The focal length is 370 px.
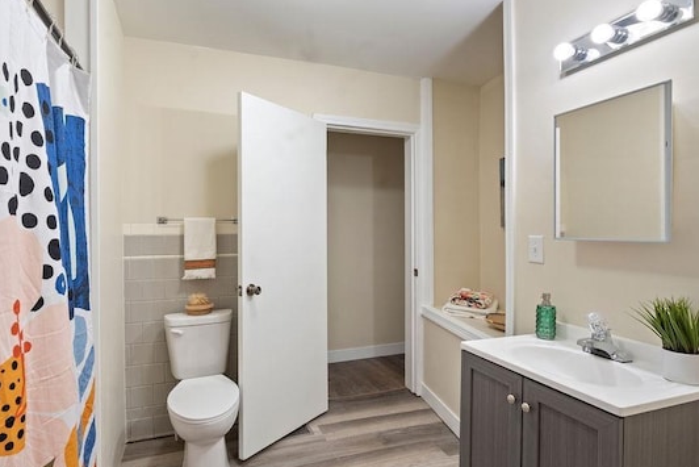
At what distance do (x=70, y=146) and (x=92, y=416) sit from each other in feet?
3.07

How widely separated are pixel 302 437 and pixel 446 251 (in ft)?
5.39

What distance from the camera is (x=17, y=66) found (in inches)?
32.7

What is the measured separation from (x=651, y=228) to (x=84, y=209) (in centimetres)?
198

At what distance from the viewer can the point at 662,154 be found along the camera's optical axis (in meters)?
1.34

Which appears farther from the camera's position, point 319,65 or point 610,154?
point 319,65

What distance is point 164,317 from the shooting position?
6.83ft

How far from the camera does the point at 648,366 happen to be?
133 centimetres

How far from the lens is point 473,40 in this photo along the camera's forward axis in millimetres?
2372

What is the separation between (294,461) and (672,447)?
165 cm

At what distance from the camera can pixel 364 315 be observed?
3753 mm

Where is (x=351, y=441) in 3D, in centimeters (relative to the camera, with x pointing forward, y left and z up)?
(220, -1, -126)

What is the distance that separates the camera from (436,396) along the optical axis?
2593mm

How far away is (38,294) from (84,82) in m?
0.84

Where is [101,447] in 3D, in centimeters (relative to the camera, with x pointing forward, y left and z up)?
(151, 108, -94)

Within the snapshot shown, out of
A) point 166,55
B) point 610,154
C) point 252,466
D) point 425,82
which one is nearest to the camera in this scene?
point 610,154

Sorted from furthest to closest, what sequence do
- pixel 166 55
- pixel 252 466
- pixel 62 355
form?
1. pixel 166 55
2. pixel 252 466
3. pixel 62 355

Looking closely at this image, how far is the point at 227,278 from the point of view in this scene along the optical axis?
2375 millimetres

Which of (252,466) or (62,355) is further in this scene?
(252,466)

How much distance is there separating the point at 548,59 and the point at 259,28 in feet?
4.97

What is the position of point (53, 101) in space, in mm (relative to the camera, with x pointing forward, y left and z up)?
(1063, 878, 387)

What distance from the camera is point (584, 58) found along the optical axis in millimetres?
1617

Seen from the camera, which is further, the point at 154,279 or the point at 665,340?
the point at 154,279
